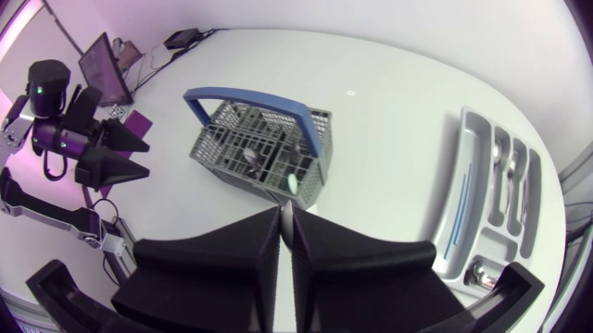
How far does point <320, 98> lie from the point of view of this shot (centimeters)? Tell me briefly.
From the viewpoint of this photo, point <320, 98> is 50 cm away.
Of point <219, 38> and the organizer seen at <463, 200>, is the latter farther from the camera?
no
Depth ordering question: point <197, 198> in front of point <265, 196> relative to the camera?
no
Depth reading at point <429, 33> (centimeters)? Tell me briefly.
The depth of point <429, 33> is 44 cm.
